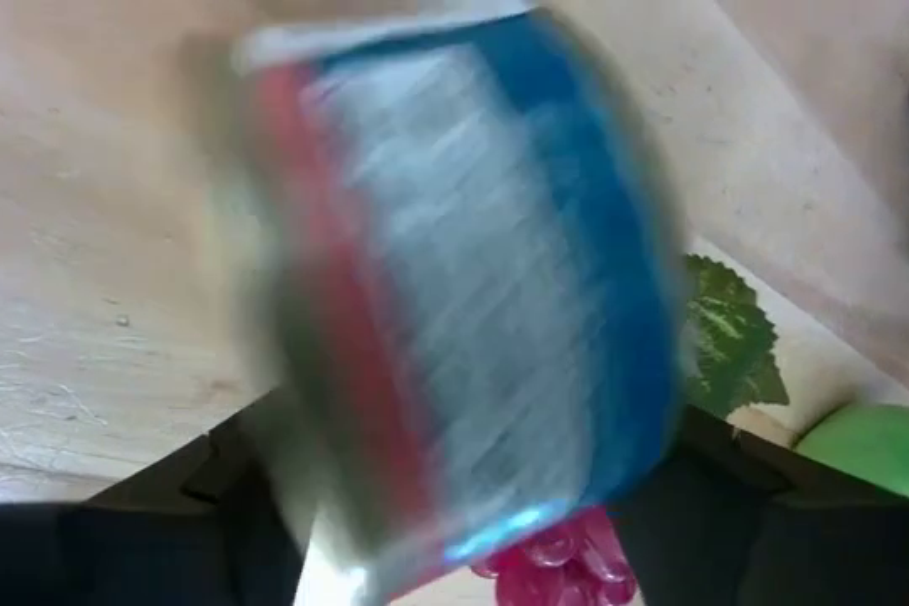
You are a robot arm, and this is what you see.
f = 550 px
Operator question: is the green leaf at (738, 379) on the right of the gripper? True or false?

true

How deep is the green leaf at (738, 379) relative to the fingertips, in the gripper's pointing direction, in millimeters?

about 25 mm

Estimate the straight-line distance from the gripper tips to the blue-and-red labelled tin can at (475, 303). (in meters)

about 0.043 m

